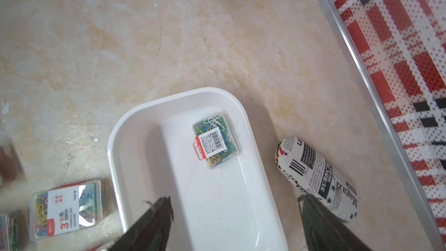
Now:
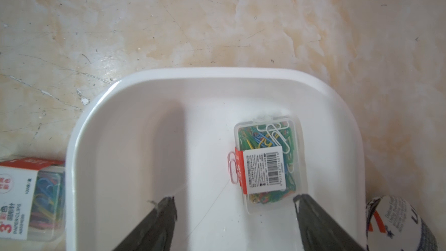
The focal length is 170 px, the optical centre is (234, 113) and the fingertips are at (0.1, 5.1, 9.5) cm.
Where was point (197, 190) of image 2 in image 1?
[180, 171]
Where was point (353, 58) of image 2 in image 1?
[249, 71]
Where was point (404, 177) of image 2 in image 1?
[296, 126]
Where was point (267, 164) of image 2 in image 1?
[213, 138]
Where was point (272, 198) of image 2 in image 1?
[222, 158]
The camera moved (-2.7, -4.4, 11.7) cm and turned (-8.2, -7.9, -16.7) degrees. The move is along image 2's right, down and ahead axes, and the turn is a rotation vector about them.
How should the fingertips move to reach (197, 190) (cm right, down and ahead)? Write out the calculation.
In image 1: (180, 171)
Lens distortion: small
Without the rotation = (180, 171) rotated by (8.2, 7.9, 16.7) degrees = (196, 130)
Disparity in y = 130 − 190 = -60 px
Pixels from centre = 130 − 113 = 17 px
Depth = (focal length × move down − pixels from centre × move ahead) ÷ disparity = (170 × (-4.4) − 17 × 11.7) ÷ (-60) = (-748 − 198.9) ÷ (-60) = -946.9 ÷ (-60) = 15.8 cm
Right of the camera ≈ -3.4 cm
Down from the camera ≈ 6.7 cm
From the fingertips = (right, down, depth) − fingertips = (-3.4, 6.7, 15.8) − (0.1, 5.1, 9.5) = (-3.5, 1.6, 6.3) cm
Would the fingertips close on that exact spot? no
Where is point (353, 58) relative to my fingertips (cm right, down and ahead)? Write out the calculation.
In image 1: (249, 71)
Lens distortion: small
Without the rotation = (249, 71) rotated by (8.2, 7.9, 16.7) degrees = (290, 53)
Disparity in x = 290 − 353 = -63 px
Pixels from centre = 290 − 234 = 56 px
Depth = (focal length × move right − pixels from centre × move ahead) ÷ disparity = (170 × (-2.7) − 56 × 11.7) ÷ (-63) = (-459 − 655.2) ÷ (-63) = -1114.2 ÷ (-63) = 17.7 cm
Right of the camera ≈ 12.4 cm
Down from the camera ≈ -5.4 cm
From the fingertips = (right, down, depth) − fingertips = (12.4, -5.4, 17.7) − (0.1, 5.1, 9.5) = (12.3, -10.5, 8.2) cm
Would the fingertips close on that exact spot? no
